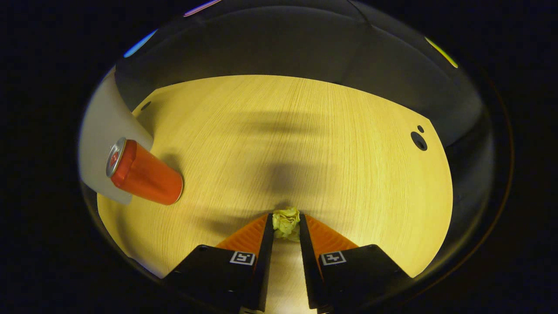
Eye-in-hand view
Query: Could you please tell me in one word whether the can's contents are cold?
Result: Unknown
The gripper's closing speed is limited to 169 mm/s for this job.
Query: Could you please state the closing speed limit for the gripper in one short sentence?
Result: The gripper's closing speed is limited to 169 mm/s.
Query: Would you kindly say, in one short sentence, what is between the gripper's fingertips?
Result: A small, crumpled, yellowish item is between the gripper's fingertips.
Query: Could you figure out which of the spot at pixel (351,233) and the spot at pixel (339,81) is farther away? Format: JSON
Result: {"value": "spot at pixel (339,81)"}
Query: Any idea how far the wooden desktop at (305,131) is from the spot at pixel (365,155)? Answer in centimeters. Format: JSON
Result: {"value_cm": 10.7}
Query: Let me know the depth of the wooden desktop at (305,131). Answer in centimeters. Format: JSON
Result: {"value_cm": 21.3}
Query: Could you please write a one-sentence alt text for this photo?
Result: A wide-angle view from a gripper shows its jaws around a small crumpled yellowish item above a light wooden surface, with a red can to the left.
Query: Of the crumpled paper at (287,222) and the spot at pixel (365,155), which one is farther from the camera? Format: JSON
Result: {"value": "spot at pixel (365,155)"}
